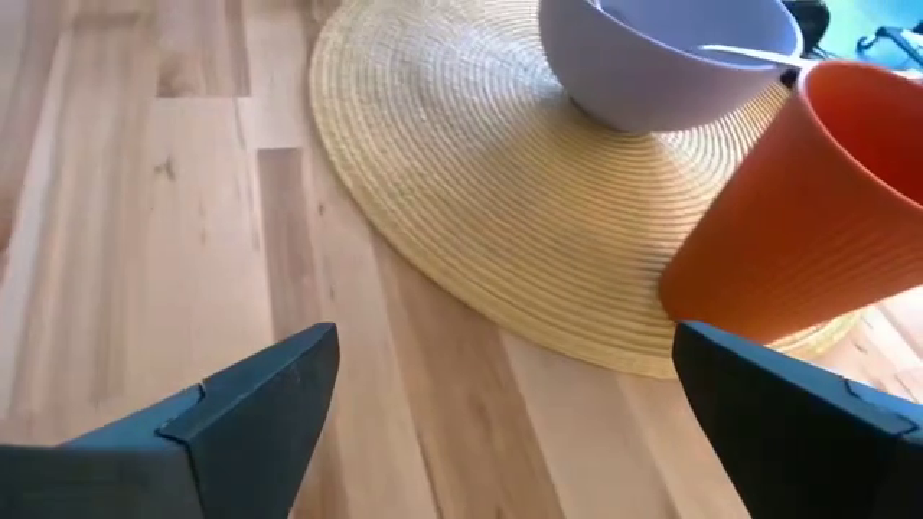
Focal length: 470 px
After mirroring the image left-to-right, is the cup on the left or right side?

Left

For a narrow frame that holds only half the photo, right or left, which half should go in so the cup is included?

Right

